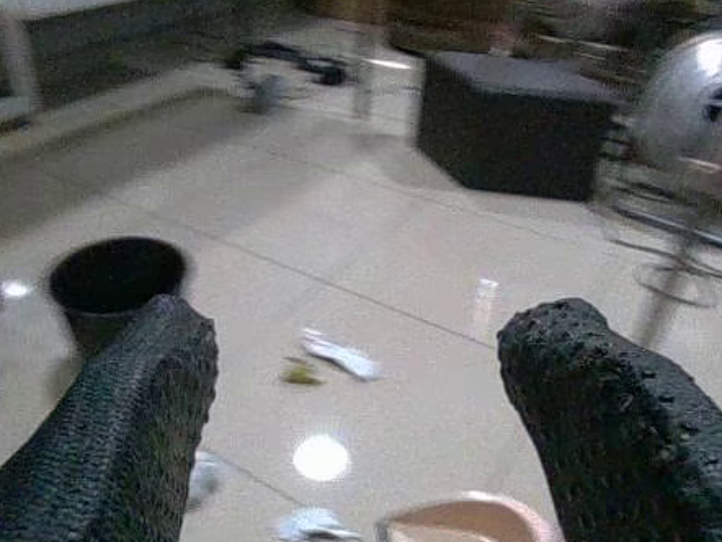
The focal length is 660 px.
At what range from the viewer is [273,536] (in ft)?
3.04

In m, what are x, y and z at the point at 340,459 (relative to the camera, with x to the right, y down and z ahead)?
(-0.034, 0.303, 1.051)

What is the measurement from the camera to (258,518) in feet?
3.11

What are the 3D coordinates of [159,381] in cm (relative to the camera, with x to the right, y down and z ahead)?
(-2.3, 1.3, 7.3)

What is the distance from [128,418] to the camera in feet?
0.21

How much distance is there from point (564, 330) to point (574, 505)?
0.03 m

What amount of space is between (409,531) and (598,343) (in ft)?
3.05

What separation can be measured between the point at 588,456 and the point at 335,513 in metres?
0.95

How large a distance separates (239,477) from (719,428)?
1.01 metres

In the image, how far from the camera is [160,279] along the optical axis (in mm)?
1124

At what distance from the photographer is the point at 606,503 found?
2.90 inches

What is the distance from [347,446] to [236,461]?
181 mm

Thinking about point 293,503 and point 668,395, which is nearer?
point 668,395

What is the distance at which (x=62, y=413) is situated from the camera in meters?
0.07

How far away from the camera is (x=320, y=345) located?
1274 mm

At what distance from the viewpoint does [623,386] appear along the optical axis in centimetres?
7.6

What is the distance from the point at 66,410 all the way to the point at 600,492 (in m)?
0.06

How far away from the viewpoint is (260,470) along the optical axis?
1019 millimetres

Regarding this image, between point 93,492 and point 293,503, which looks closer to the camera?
point 93,492

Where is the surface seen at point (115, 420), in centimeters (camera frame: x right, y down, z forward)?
(-2.5, 1.5, 6.4)
